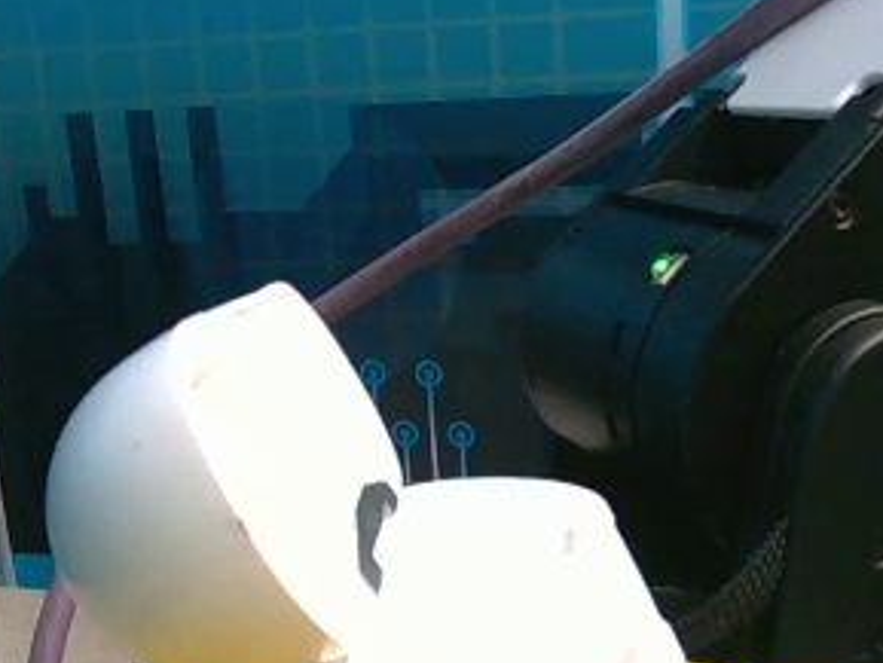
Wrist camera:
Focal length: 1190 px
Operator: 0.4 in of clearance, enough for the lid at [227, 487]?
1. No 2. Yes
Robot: 1
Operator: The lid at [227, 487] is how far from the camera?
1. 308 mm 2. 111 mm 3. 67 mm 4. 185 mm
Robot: 3
